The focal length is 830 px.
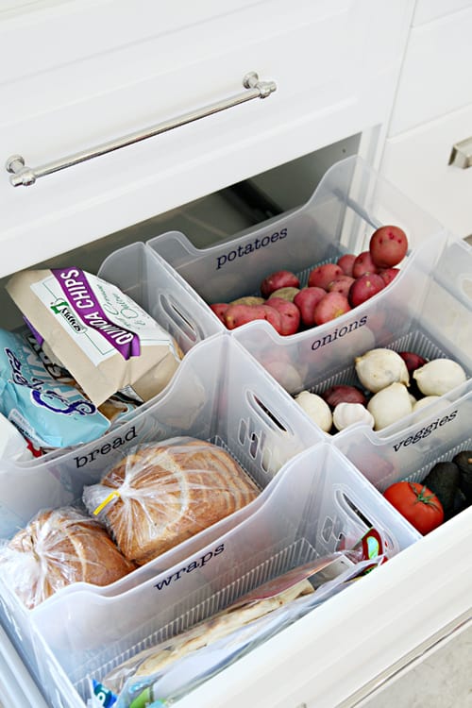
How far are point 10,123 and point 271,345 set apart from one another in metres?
0.40

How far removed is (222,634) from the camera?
2.55 ft

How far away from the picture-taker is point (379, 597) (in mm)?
727

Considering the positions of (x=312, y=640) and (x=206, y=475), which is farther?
(x=206, y=475)

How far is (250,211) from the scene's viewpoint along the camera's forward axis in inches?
53.2

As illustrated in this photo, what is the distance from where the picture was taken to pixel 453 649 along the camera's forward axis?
1116 millimetres

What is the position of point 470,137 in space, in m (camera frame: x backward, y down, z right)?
(-1.24, -0.32, 0.35)

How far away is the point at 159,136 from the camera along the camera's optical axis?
0.87 meters

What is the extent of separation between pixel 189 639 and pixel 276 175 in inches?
29.6

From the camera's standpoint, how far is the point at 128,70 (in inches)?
31.5

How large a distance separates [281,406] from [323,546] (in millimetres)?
176

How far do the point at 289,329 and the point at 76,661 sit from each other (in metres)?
0.48

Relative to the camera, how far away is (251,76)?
886 millimetres

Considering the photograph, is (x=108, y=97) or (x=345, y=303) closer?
(x=108, y=97)

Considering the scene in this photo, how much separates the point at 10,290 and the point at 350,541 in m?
0.47

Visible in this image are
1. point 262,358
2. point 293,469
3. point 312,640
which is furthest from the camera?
point 262,358

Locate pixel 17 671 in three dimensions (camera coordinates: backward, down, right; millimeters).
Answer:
(-850, 326, -225)

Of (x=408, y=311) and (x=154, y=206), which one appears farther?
(x=408, y=311)

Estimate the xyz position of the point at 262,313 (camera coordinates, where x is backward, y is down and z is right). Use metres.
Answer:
(-1.05, -0.05, 0.03)

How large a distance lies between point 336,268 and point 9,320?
476 mm

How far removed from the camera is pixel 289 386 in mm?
1062

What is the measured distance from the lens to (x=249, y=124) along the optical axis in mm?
947

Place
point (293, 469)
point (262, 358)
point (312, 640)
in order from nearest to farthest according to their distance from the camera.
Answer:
point (312, 640), point (293, 469), point (262, 358)
